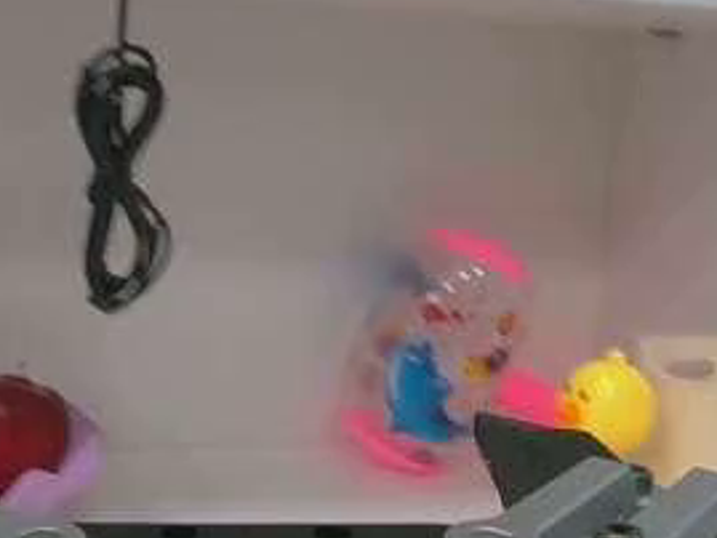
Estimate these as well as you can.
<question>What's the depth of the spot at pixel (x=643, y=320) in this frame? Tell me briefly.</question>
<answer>Looks like 0.855 metres.</answer>
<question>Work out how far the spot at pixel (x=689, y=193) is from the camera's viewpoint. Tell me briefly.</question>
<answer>0.806 metres or so.</answer>
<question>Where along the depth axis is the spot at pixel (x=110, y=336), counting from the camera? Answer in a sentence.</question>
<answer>That's 0.737 metres.</answer>
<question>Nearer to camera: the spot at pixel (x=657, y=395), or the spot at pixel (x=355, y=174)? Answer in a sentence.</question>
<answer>The spot at pixel (x=657, y=395) is nearer the lens.</answer>
